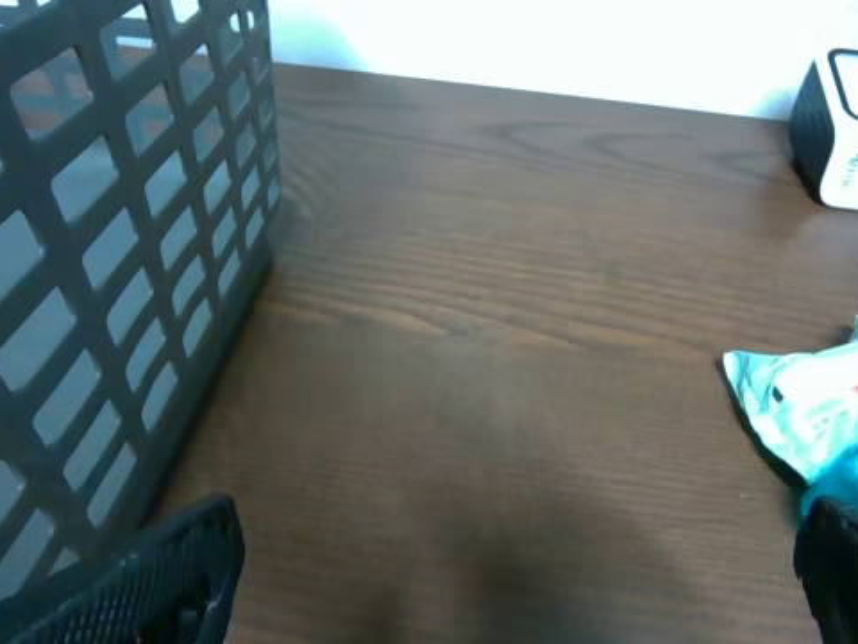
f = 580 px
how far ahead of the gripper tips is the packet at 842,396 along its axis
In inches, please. Roughly 6.3 in ahead of the tips.
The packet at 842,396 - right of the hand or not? Yes
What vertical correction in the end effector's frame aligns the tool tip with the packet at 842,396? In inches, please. You'd move 3.1 in down.
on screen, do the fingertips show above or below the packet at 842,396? The fingertips appear below the packet at 842,396 in the picture.
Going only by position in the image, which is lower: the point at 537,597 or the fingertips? In the image, the point at 537,597 appears lower than the fingertips.
